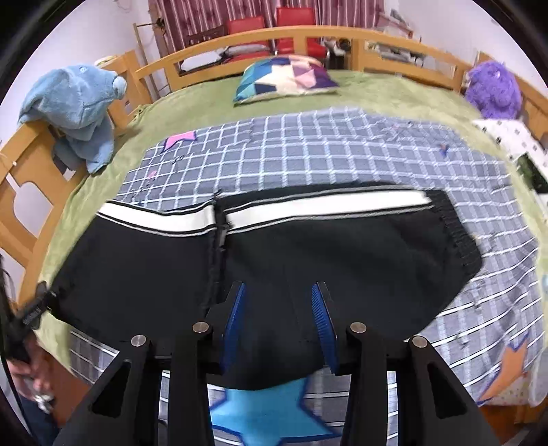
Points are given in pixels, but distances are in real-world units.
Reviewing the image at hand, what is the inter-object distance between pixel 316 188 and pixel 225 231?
152 millimetres

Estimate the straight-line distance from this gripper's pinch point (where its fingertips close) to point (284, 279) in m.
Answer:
0.127

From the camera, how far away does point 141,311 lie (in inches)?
9.76

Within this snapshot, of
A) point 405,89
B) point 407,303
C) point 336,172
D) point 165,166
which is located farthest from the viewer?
point 405,89

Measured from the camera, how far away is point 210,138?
19.40 inches

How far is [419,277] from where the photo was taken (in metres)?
0.228

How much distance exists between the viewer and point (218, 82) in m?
0.771

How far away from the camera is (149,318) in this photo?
24.3 cm

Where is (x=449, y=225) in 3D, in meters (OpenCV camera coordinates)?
(0.268, -0.014, 0.250)

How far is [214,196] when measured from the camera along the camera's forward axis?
363 millimetres

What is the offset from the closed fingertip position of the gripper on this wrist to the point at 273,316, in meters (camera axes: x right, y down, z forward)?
(-0.007, 0.060, 0.106)

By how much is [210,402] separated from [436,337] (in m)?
0.294

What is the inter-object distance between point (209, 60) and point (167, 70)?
845mm

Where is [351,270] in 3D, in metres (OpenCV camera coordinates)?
(0.091, 0.045, 0.249)

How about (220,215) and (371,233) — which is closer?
(371,233)

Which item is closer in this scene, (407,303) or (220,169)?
(407,303)

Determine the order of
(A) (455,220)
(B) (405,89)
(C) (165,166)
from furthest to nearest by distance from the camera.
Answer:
(B) (405,89) > (C) (165,166) > (A) (455,220)

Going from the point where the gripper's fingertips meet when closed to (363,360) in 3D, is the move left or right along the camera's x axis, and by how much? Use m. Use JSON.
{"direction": "right", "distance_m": 0.027}

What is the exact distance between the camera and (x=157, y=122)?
671 mm

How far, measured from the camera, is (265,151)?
407mm

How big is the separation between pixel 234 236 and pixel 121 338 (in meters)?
0.242

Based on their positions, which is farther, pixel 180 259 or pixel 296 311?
pixel 180 259

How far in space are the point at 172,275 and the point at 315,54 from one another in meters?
1.803

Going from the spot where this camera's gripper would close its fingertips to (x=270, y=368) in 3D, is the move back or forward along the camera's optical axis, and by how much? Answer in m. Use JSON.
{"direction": "forward", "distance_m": 0.075}

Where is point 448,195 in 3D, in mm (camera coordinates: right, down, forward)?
(339, -76, 314)

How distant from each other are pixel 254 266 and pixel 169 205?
0.757ft

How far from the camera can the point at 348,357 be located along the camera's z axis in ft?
0.211
